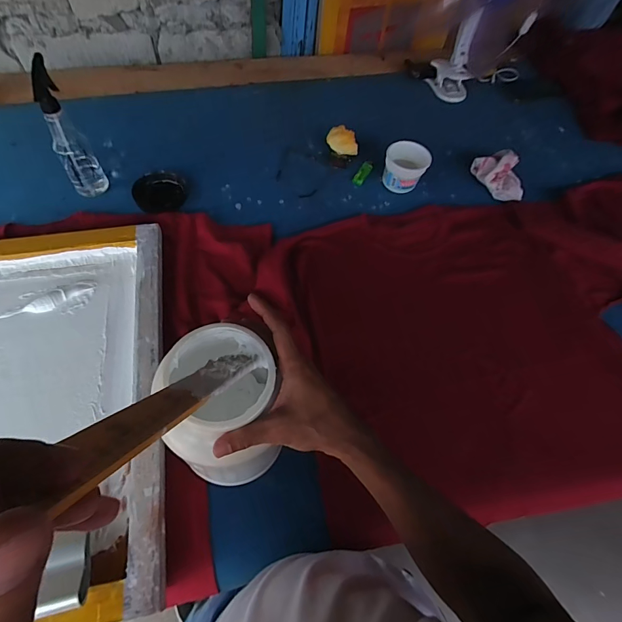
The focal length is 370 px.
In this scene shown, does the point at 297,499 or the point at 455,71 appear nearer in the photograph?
the point at 297,499

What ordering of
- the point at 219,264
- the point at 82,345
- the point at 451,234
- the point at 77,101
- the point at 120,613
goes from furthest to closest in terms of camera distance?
the point at 77,101
the point at 451,234
the point at 219,264
the point at 82,345
the point at 120,613

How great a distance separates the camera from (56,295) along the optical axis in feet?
2.069

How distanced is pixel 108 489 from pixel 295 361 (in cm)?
36.2

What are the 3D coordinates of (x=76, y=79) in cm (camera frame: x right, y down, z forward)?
(-64.8, -63.6, 94.5)

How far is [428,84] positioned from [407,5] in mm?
265

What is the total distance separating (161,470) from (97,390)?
178 millimetres

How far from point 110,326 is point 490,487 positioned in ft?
2.289

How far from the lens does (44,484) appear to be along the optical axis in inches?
4.32

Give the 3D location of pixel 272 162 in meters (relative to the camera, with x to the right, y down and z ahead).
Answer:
(-0.097, -0.353, 0.862)

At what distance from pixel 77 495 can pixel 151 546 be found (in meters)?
0.434

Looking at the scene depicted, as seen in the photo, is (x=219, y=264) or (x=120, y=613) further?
(x=219, y=264)

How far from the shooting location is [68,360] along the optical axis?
582mm

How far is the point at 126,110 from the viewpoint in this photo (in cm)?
90.7

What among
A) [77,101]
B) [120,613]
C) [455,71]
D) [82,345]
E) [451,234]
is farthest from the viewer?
[455,71]

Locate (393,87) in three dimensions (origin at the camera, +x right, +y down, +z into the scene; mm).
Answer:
(246, -687, 1140)

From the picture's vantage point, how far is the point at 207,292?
2.192 feet

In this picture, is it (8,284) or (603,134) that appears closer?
(8,284)

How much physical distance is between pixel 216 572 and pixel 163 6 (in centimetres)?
138.6

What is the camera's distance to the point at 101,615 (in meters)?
0.421

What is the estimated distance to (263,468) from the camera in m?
0.531

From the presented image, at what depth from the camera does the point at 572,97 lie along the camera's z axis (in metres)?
1.088

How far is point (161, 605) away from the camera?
0.442m
